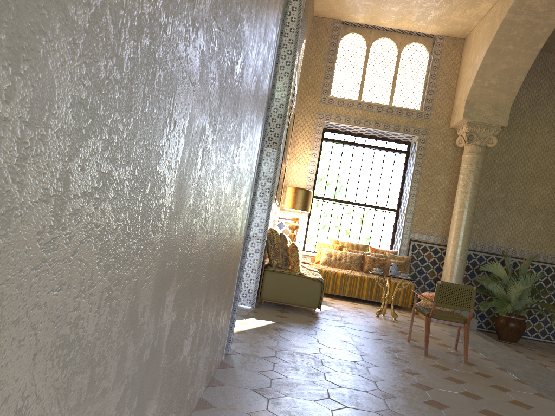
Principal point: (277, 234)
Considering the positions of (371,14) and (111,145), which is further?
(371,14)

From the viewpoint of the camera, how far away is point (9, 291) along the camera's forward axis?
1030 millimetres

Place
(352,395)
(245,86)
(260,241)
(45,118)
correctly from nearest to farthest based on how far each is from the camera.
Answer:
(45,118) → (245,86) → (352,395) → (260,241)

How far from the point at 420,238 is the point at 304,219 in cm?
345

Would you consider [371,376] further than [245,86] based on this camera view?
Yes

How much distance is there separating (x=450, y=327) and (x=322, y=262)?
3.85m

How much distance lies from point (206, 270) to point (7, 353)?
235 cm

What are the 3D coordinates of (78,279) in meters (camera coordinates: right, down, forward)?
(-0.56, 0.13, 1.36)

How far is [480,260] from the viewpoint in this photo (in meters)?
14.0

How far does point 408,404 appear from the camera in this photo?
5026 millimetres

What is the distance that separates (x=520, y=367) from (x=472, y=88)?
7.80 meters

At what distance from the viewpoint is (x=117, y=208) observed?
1562mm

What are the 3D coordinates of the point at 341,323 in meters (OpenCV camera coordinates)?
(1.23, 1.71, 9.27)

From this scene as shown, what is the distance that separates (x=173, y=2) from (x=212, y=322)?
2.92m

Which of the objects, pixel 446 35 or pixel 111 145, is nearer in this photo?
pixel 111 145

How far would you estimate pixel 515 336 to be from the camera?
41.0ft

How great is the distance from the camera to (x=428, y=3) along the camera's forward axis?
40.6ft

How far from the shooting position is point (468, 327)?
7.86m

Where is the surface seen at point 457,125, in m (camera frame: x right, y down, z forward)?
(5.13, -3.11, 13.70)

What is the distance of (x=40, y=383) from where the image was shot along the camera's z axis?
1241mm

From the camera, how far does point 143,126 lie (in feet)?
5.47

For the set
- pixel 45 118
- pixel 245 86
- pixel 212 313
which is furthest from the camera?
pixel 212 313

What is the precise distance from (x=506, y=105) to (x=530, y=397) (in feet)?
30.2
